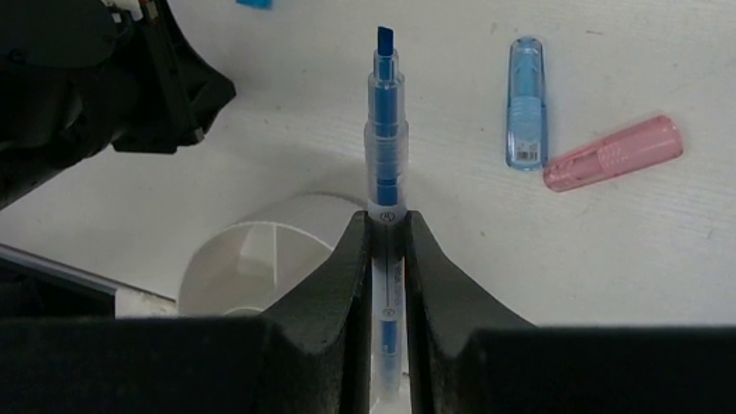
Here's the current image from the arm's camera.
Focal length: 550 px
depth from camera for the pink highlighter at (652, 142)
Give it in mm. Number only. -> 337
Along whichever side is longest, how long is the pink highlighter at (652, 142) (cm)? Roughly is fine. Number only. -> 9
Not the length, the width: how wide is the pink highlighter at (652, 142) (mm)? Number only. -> 26
